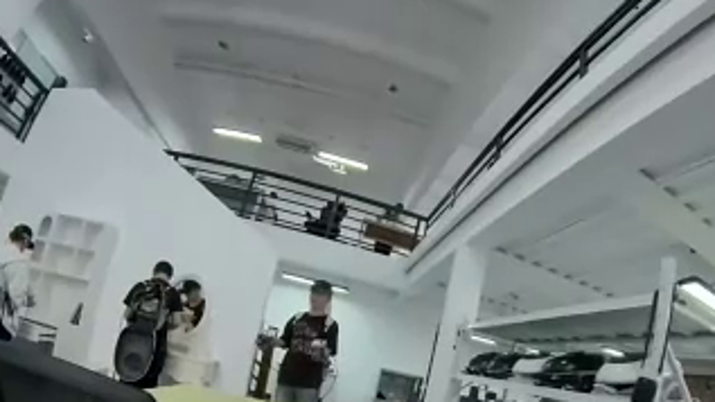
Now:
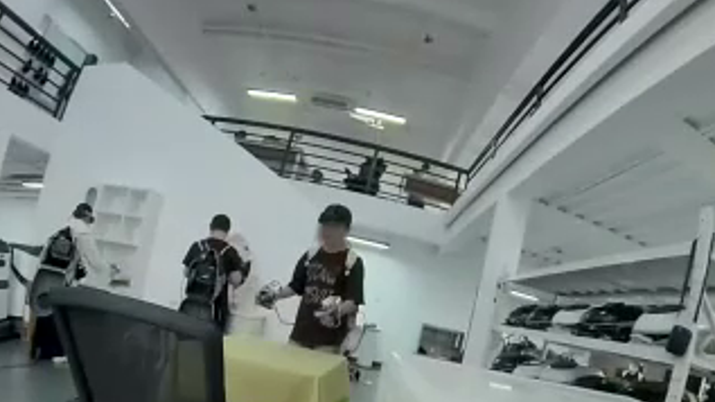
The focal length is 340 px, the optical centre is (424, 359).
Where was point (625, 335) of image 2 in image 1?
[588, 384]
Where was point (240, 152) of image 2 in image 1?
[201, 190]
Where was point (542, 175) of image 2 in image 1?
[501, 224]
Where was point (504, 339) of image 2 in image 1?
[464, 387]
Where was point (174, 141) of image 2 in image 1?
[134, 174]
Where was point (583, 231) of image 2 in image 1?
[539, 277]
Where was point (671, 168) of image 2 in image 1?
[625, 217]
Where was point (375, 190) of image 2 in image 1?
[335, 235]
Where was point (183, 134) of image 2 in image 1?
[145, 167]
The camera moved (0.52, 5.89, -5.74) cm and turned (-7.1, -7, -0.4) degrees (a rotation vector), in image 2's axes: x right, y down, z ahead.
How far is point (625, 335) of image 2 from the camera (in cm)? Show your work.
Match in image 1: (588, 384)
Lens distortion: too large to triangulate
Estimated depth ≈ 155.8 cm
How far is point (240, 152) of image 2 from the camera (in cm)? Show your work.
Match in image 1: (201, 190)
Lens distortion: too large to triangulate
Estimated depth ≈ 318.8 cm
